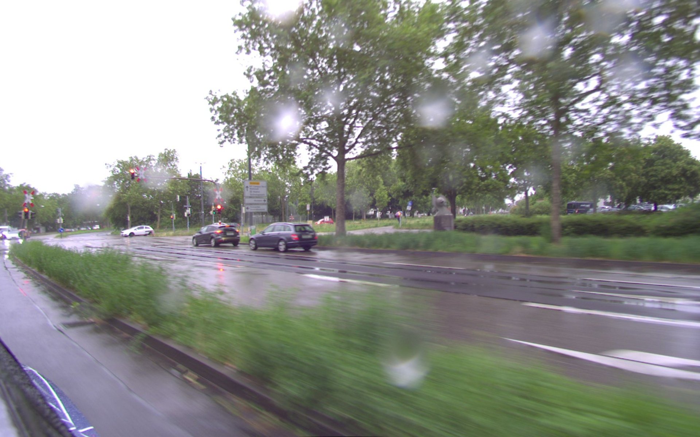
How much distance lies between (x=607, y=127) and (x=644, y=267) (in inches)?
301

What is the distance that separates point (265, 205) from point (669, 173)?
44.1 m

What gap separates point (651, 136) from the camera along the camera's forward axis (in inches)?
617

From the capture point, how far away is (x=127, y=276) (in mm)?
8865

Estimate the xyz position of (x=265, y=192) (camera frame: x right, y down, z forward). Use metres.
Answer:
(-6.72, -2.01, 30.88)

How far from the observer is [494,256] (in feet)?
45.5

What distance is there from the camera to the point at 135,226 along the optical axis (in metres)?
75.3

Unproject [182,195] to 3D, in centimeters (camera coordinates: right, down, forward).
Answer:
(-2897, -373, 6522)

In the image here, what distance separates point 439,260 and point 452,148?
790 cm

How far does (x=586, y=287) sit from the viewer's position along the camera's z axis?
1197 centimetres

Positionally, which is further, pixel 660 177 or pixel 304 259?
pixel 660 177

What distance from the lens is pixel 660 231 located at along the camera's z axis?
18.4m

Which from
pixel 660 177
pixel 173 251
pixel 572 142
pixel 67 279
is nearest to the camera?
pixel 67 279

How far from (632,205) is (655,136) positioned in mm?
38484

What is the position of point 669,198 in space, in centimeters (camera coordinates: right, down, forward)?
(3632, -203, 4064)

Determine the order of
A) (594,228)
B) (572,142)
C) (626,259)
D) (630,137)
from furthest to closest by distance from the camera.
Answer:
(594,228) > (572,142) > (630,137) > (626,259)

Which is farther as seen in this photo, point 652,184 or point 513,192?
point 652,184

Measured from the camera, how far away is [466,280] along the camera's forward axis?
911 centimetres

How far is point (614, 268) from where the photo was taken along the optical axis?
11193 mm

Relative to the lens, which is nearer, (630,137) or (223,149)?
(630,137)

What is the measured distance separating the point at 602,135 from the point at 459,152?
7808mm

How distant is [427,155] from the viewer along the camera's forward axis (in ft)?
76.4

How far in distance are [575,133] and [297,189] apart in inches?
2242
